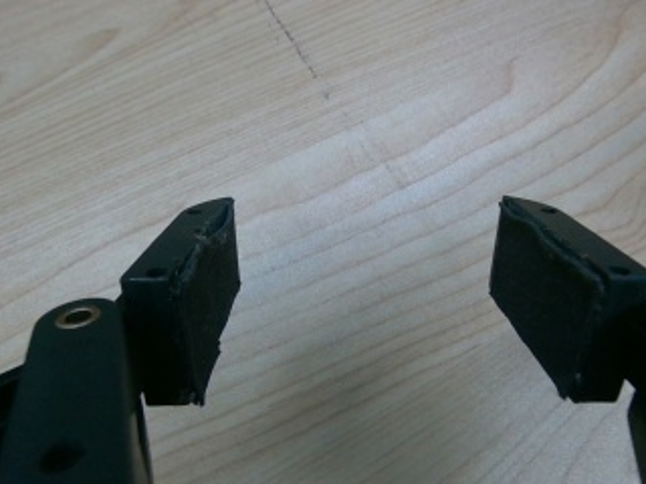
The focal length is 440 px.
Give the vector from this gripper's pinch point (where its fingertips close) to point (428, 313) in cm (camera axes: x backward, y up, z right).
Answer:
(-2.4, -2.6, 2.4)

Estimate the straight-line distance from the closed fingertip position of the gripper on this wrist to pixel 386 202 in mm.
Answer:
43

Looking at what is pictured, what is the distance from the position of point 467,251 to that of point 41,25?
0.201 metres

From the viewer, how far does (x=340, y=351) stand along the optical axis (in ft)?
0.424

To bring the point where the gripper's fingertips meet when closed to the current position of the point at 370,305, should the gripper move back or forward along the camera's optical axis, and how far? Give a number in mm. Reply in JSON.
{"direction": "forward", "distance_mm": 27}

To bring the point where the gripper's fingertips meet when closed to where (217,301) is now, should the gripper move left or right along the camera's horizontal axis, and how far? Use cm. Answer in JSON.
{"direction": "left", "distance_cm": 3.0}

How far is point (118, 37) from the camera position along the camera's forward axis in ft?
0.612

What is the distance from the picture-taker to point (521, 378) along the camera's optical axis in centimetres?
12.3

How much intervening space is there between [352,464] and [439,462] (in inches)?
0.92

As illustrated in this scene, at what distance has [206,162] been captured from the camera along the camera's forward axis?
159 mm

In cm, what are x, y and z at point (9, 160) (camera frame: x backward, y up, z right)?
(-16.5, 3.0, -11.6)

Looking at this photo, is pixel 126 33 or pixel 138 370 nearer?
pixel 138 370

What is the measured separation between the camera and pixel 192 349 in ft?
0.250

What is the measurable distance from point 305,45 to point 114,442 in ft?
0.541

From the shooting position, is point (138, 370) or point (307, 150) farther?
point (307, 150)

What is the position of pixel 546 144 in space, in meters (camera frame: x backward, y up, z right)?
(-0.152, 0.035, 0.079)

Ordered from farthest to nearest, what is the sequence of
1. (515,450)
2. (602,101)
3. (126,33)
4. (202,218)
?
(126,33)
(602,101)
(515,450)
(202,218)

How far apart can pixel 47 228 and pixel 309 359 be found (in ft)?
0.332

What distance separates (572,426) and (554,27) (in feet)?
0.494

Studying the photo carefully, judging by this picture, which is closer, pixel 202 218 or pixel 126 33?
pixel 202 218

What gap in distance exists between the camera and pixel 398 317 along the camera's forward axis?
0.132 m

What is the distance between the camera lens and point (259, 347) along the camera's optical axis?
13.2cm

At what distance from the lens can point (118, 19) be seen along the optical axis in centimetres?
19.1

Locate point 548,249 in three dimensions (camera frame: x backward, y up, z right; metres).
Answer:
(-0.081, -0.001, 0.043)

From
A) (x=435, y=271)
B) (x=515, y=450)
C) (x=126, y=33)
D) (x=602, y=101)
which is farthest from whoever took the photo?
(x=126, y=33)

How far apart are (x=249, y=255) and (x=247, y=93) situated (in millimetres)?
67

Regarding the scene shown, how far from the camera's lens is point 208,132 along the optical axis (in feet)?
0.538
